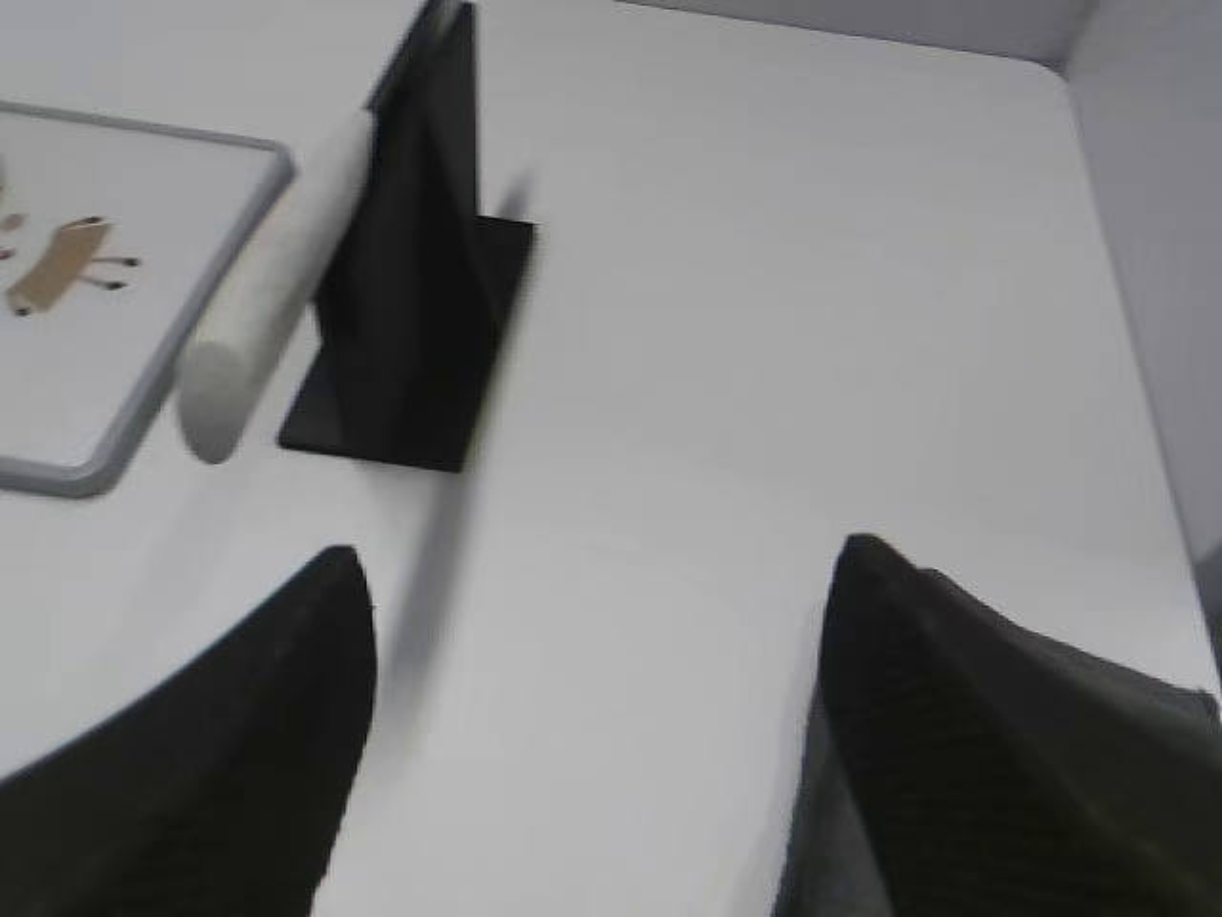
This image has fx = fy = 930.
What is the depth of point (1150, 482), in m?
0.409
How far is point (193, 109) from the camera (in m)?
0.521
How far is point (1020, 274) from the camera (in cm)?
48.5
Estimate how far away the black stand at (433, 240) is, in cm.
40.2
